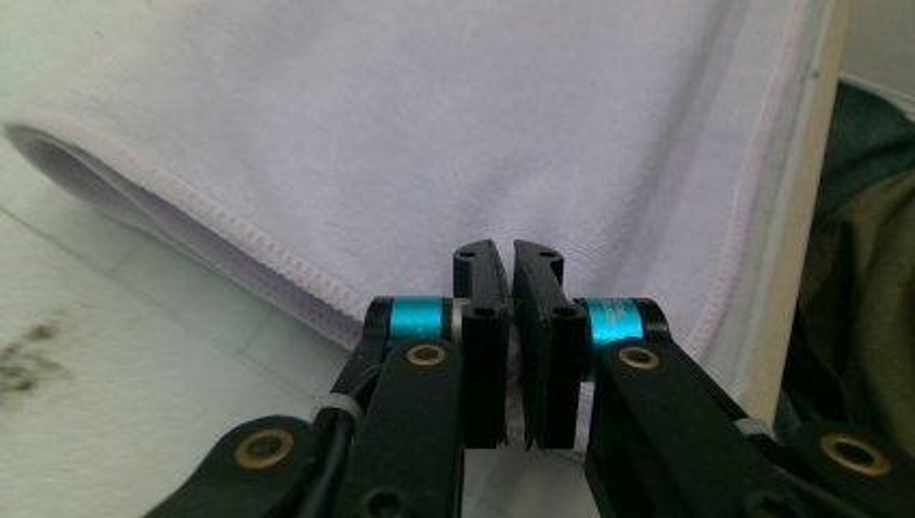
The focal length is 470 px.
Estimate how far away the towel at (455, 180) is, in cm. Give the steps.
Actual span ~ 21.0 cm
Edges: (55, 180), (758, 180)
Apparent span = 758 - 55 = 703 px
Distance from the camera = focal length * actual span / apparent span = 470 * 21.0 / 703 = 14.0 cm
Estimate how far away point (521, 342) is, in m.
0.095
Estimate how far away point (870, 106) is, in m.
0.304
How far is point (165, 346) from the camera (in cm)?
12.4
